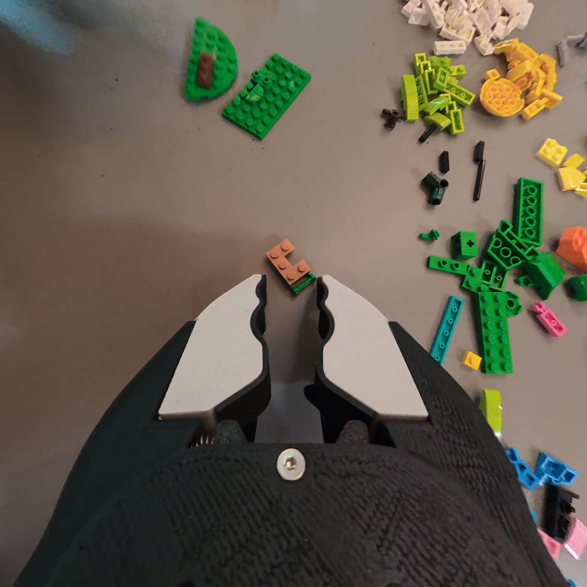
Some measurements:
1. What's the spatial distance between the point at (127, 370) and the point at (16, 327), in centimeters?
6.5
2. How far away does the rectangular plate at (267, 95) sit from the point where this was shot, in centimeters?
17.1
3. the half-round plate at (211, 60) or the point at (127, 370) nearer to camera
point at (127, 370)
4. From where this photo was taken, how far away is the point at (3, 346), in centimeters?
13.1
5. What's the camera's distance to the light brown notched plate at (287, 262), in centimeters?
14.6
